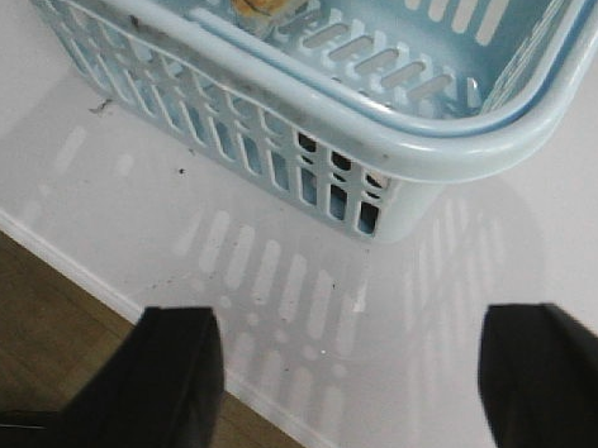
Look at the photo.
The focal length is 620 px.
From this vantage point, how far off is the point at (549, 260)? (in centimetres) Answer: 39.8
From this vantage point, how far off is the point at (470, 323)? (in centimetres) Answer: 38.2
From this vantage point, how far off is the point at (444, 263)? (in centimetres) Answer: 39.6
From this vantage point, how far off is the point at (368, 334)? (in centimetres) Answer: 37.9
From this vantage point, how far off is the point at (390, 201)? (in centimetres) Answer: 31.2
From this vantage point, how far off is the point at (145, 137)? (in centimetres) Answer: 42.7
